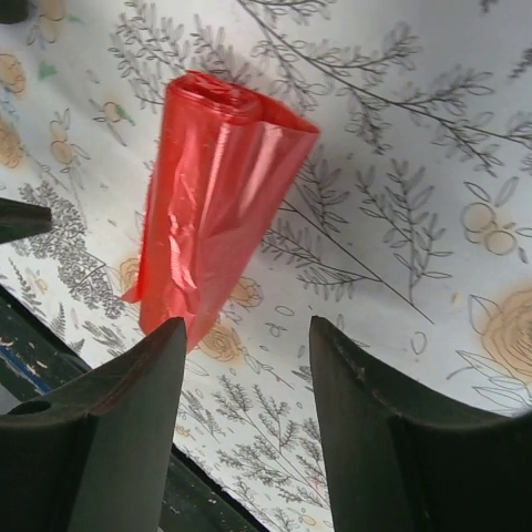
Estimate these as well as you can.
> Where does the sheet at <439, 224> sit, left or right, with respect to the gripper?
Right
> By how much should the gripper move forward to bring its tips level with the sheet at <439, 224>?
0.7 in
